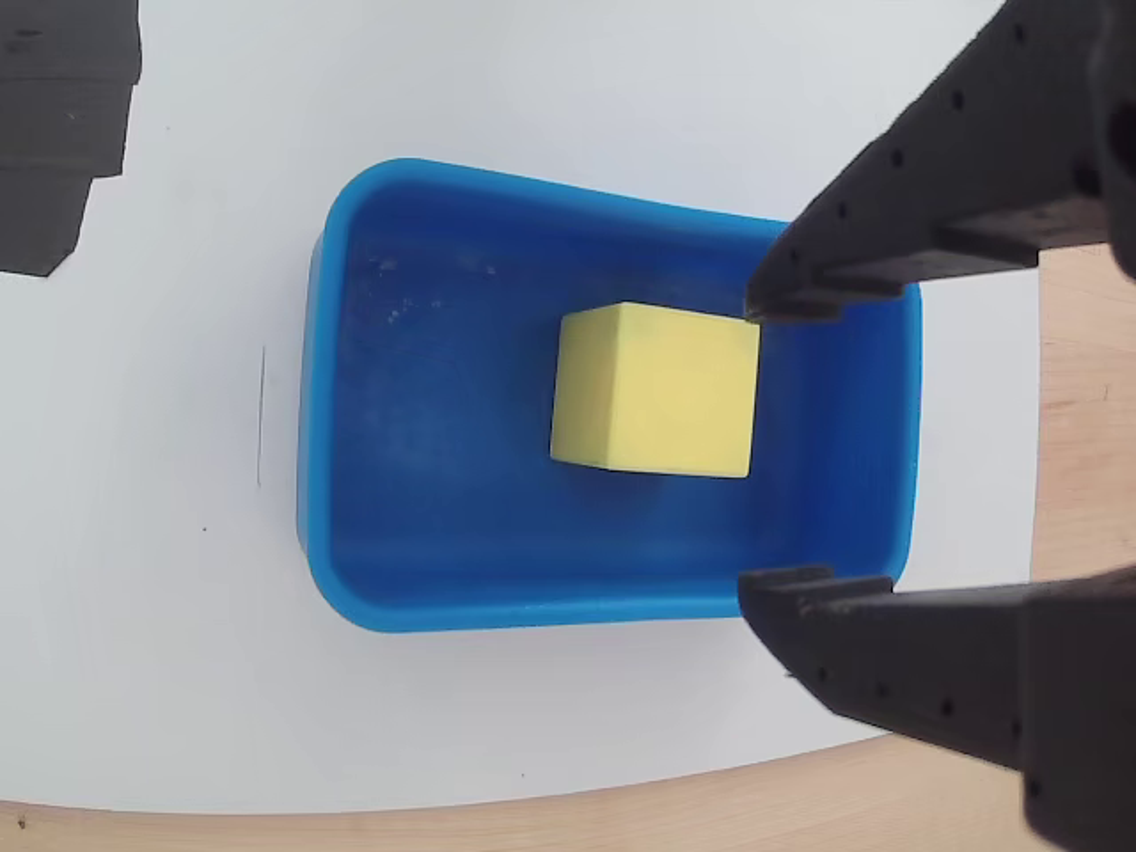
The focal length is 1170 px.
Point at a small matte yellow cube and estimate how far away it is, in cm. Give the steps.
Location: (652, 391)
Opposite edges: (649, 472), (663, 307)
Size in pixels = sqrt((663 - 649)^2 + (472 - 307)^2) = 166 px
Physical size ≈ 3.3 cm
Depth = focal length * physical size / size in pixels = 1170 * 3.3 / 166 = 23.3 cm
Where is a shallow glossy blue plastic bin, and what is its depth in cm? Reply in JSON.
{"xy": [366, 446], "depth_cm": 24.4}
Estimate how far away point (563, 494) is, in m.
0.27
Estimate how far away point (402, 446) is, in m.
0.25
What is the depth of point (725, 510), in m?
0.29
